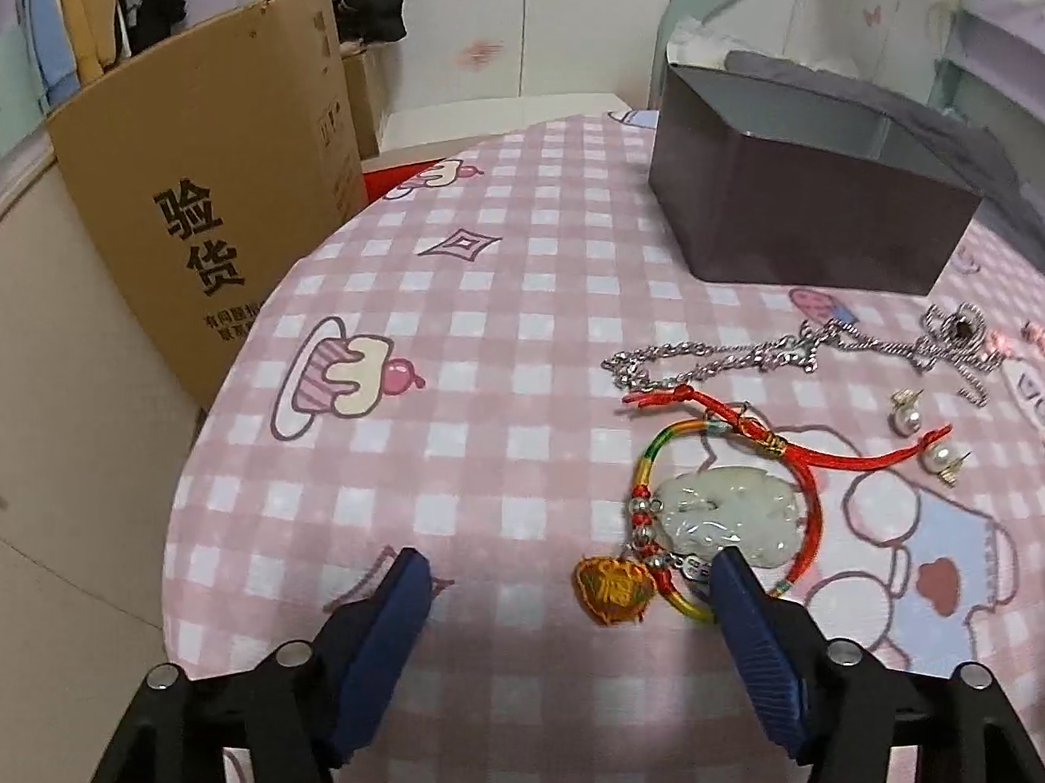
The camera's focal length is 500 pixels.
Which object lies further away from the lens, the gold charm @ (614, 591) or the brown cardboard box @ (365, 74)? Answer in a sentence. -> The brown cardboard box is the more distant one.
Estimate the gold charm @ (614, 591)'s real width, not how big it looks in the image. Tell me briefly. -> Roughly 0.8 inches.
